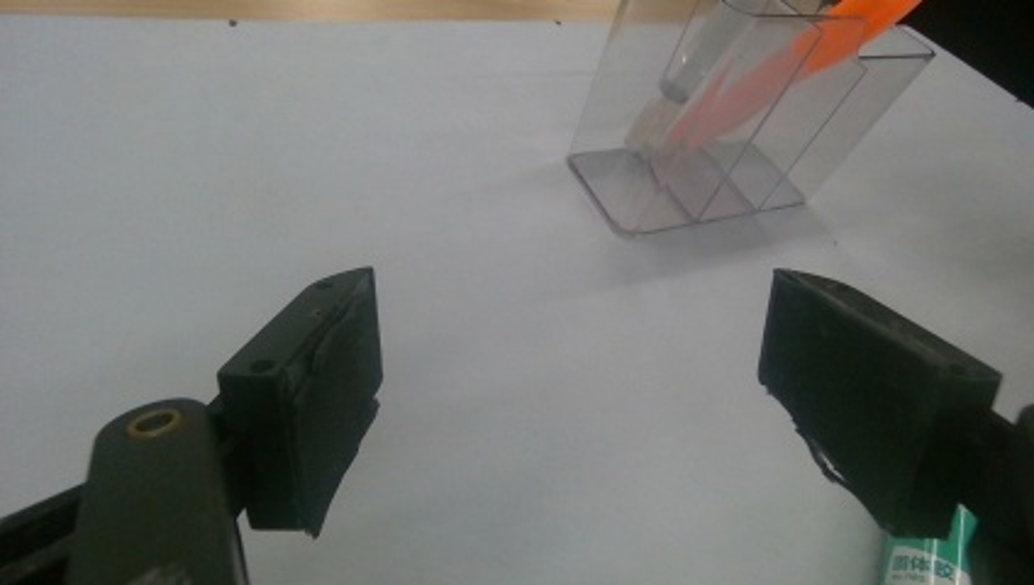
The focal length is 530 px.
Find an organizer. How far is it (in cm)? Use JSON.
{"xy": [727, 115], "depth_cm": 19.6}
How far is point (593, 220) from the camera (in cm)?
24.2
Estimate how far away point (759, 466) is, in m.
0.180
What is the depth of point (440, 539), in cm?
14.5
